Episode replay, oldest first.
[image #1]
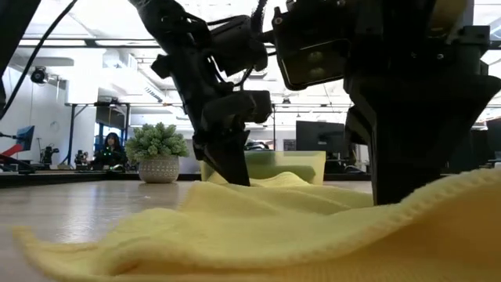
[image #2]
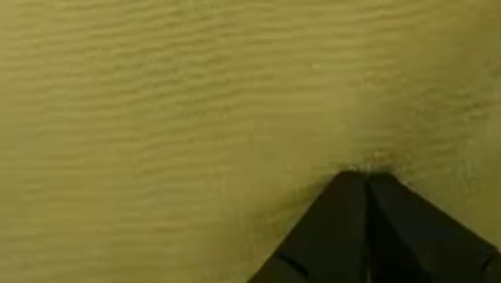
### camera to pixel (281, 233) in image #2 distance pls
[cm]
11 cm

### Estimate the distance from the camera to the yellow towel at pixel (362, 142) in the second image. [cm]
11 cm

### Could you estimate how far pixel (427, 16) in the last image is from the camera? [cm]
10 cm

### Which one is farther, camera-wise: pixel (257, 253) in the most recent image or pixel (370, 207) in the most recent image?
pixel (257, 253) in the most recent image

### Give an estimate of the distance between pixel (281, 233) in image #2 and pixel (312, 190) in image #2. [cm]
1 cm

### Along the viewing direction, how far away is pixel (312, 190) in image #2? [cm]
11 cm

